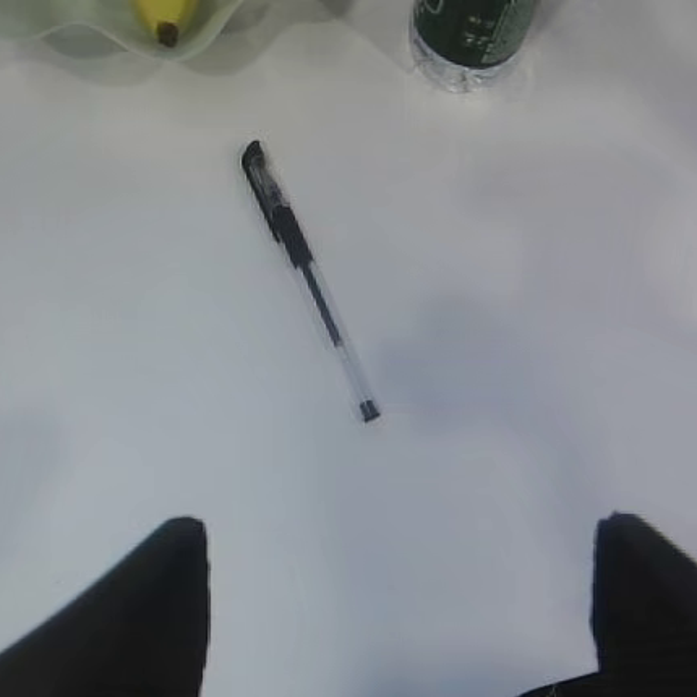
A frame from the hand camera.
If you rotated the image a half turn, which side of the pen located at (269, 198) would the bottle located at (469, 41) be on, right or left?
Left.
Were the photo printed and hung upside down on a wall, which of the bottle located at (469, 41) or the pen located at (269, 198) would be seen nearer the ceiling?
The pen.
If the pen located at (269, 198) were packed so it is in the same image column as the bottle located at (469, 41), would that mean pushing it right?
Yes.
